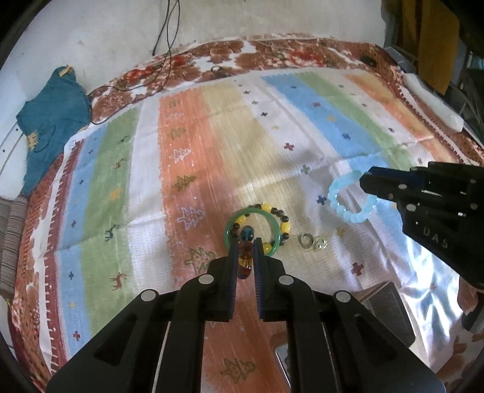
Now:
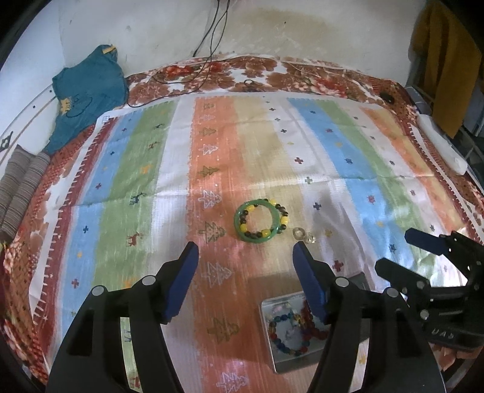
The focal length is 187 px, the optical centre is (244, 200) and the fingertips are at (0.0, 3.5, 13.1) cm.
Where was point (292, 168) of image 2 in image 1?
[283, 157]
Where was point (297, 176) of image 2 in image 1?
[291, 167]
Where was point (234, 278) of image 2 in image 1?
[238, 311]
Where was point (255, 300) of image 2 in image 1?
[267, 332]
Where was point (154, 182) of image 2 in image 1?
[125, 209]
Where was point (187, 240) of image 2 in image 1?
[173, 276]
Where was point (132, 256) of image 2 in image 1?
[121, 301]
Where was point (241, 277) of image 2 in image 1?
[246, 308]
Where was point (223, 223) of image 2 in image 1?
[212, 245]
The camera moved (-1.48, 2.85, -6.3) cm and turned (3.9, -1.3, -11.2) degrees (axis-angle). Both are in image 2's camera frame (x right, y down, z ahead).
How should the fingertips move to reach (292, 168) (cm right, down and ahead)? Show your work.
Match in image 1: (283, 157)
Lens distortion: small
Without the rotation = (283, 157) rotated by (-3.9, 1.3, 11.2) degrees = (293, 179)
Parallax in y = 179 - 168 = 11 px
Pixels from centre = 179 - 200 = -21 px
Depth = (focal length * move down - pixels from centre * move ahead) / parallax = (187 * 2.85 - (-21) * (-6.3)) / 11 = (532.95 - 132.3) / 11 = 400.65 / 11 = 36.4 cm
Right of the camera ~ 9.6 cm
Down from the camera ~ -6.5 cm
From the fingertips = (right, down, depth) - fingertips = (9.6, -6.5, 36.4) - (0.0, 3.5, 13.1) = (9.6, -10.0, 23.3) cm
Between the fingers? no
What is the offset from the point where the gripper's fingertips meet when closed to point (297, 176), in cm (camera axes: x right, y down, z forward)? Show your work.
Match in image 1: (291, 167)
Lens distortion: small
Without the rotation = (291, 167) rotated by (-3.9, 1.3, 11.2) degrees = (299, 190)
Parallax in y = 190 - 176 = 14 px
Pixels from centre = 190 - 200 = -10 px
Depth = (focal length * move down - pixels from centre * move ahead) / parallax = (187 * 2.85 - (-10) * (-6.3)) / 14 = (532.95 - 63) / 14 = 469.95 / 14 = 33.6 cm
Right of the camera ~ 9.8 cm
Down from the camera ~ -4.4 cm
From the fingertips = (right, down, depth) - fingertips = (9.8, -4.4, 33.6) - (0.0, 3.5, 13.1) = (9.8, -7.9, 20.5) cm
Between the fingers? no
